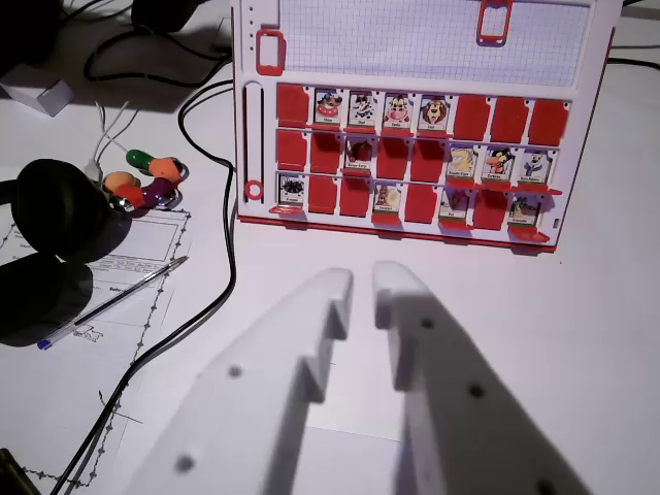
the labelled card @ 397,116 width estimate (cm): 2
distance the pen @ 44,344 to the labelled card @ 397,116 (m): 0.37
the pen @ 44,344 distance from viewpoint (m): 0.31
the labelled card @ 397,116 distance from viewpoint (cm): 31
